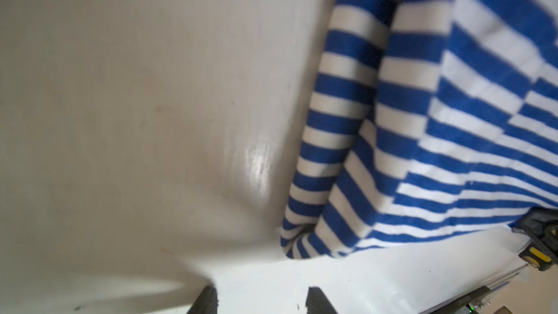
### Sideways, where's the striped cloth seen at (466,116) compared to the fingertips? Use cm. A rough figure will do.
Maybe 6 cm right.

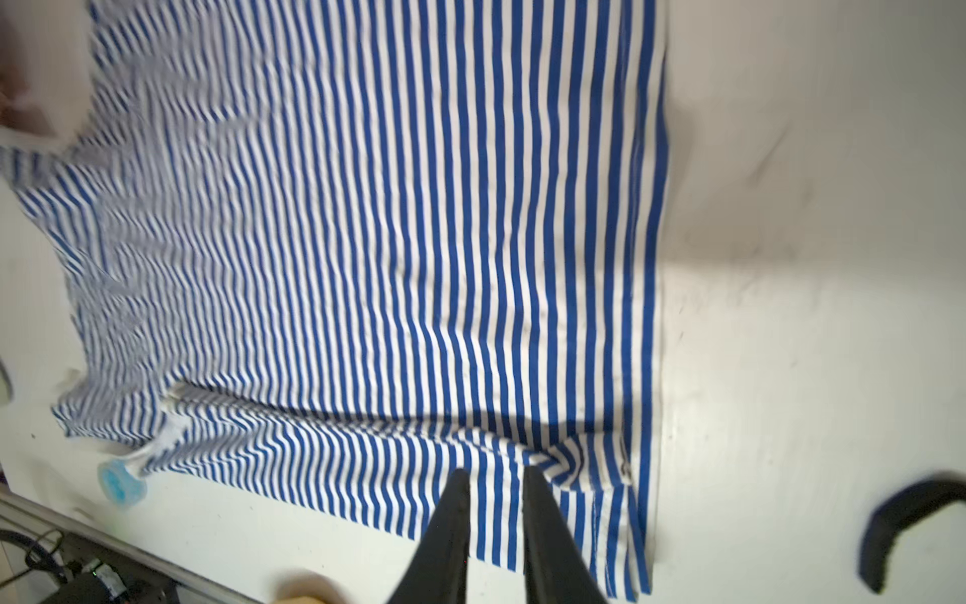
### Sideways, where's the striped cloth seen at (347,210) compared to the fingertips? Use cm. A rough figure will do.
Maybe 8 cm left.

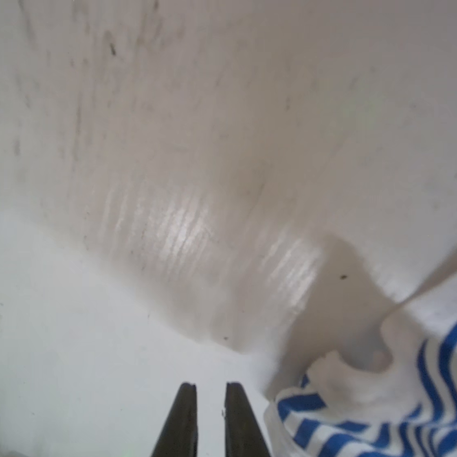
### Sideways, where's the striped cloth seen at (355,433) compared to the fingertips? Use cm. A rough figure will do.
Maybe 5 cm right.

